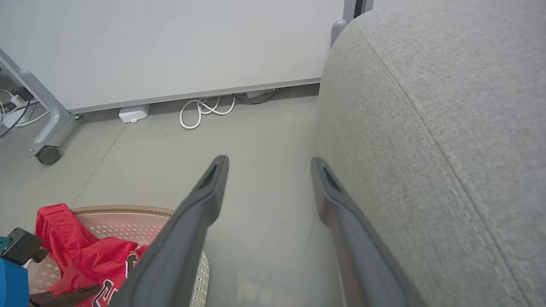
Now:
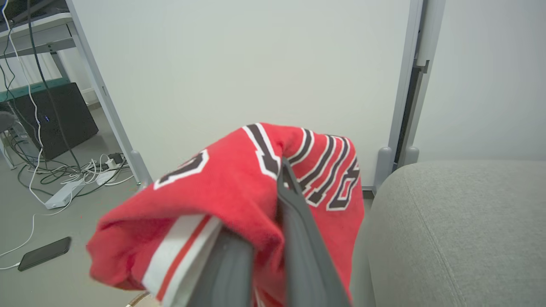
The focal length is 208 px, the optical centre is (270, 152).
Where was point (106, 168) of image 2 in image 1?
[13, 107]
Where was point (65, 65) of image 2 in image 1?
out of view
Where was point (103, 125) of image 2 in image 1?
[6, 62]
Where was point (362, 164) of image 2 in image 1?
[314, 49]
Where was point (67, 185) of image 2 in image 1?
out of view
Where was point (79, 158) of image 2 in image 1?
out of view
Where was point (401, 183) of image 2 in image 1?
[352, 30]
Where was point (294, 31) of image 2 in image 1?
out of view
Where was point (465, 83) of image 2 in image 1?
out of view
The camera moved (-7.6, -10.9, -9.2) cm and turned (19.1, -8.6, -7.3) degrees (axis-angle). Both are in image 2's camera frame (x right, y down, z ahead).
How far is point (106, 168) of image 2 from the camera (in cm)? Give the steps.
Same point in image 1: (13, 107)
Lens distortion: too large to triangulate
Depth ≈ 120.5 cm
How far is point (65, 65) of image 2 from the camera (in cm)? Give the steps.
Same point in image 1: out of view, so can't triangulate
Depth ≈ 181.7 cm
